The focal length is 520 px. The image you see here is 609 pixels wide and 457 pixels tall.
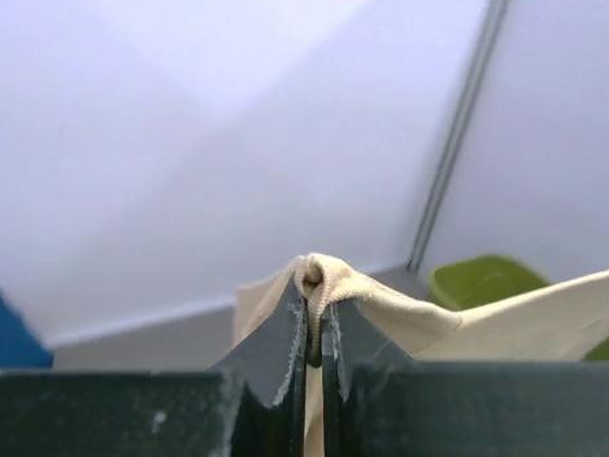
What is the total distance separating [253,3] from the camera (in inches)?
29.61

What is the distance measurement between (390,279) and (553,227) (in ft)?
1.298

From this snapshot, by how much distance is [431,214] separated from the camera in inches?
49.26

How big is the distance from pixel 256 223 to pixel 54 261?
1.149ft

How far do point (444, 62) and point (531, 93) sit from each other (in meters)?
0.181

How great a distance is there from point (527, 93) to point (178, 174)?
0.686 m

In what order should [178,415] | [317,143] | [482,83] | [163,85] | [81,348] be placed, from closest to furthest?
[178,415], [163,85], [81,348], [317,143], [482,83]

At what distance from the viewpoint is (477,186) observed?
1.139 m

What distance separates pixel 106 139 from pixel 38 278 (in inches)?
10.11

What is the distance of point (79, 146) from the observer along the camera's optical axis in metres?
0.745

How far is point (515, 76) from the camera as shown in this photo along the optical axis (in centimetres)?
100.7

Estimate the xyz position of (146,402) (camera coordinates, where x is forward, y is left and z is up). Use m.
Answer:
(0.033, 0.010, -0.011)

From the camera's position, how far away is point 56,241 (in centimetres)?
81.2

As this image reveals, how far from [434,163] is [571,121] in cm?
31.8

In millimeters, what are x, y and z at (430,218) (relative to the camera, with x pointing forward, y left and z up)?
(1258, -311, 26)

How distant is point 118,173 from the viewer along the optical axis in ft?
2.621

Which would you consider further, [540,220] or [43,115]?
[540,220]

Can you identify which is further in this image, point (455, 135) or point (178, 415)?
point (455, 135)

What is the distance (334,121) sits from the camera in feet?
3.126

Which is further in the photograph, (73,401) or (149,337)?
(149,337)

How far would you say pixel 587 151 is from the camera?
905mm

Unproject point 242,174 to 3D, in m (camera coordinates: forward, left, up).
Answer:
(0.916, 0.108, 0.095)

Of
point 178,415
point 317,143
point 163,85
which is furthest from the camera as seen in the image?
point 317,143
